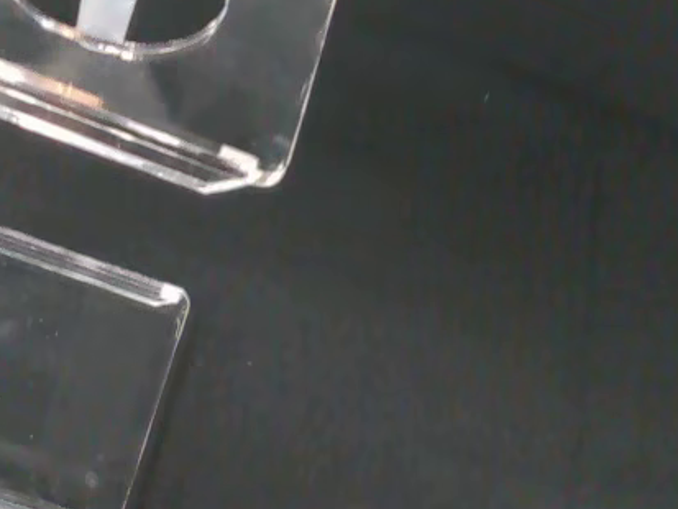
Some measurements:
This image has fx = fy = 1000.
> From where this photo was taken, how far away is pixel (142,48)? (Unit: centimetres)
The camera is separated from pixel (142,48) by 18.5 cm.
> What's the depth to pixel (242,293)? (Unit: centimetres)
The camera sees pixel (242,293) at a depth of 38.5 cm.
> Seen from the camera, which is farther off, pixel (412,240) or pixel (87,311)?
Between pixel (412,240) and pixel (87,311), the one lying at greater depth is pixel (412,240).
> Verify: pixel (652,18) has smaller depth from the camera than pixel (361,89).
no
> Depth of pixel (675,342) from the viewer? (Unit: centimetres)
Seen from the camera, pixel (675,342) lies at a depth of 44.8 cm.
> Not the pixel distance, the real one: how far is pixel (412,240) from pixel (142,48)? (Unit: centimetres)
The real-world distance between pixel (412,240) and pixel (142,48) is approximately 25.4 cm.
